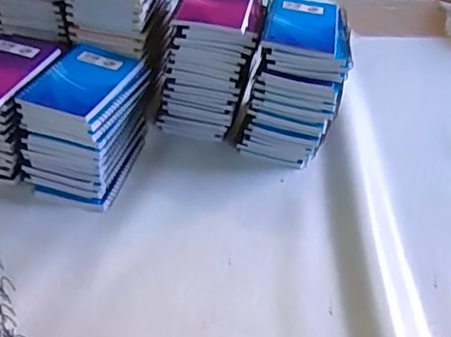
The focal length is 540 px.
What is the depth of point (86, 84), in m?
0.580
